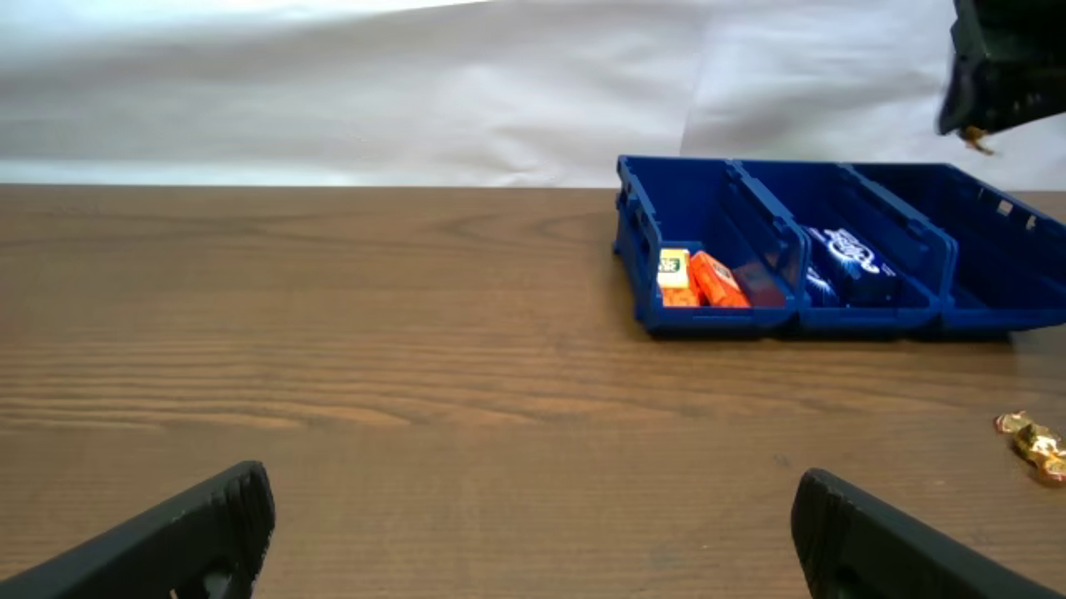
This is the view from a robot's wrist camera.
(1) How long is the blue-wrapped candy at x=863, y=280 from one end to the other, in cm? Reply in plain English.
Solution: The real-world length of the blue-wrapped candy at x=863, y=280 comes to approximately 8.5 cm.
(2) For this photo, is the blue tray at x=971, y=247 or the plain white sheet at x=239, y=92 closer to the camera? Reply in plain English.
Solution: Comparing the blue tray at x=971, y=247 with the plain white sheet at x=239, y=92, the nearer to the camera is the blue tray.
(3) the depth at the blue-wrapped candy at x=863, y=280, in cm? Reply in plain English.
Solution: The depth of the blue-wrapped candy at x=863, y=280 is 37.9 cm.
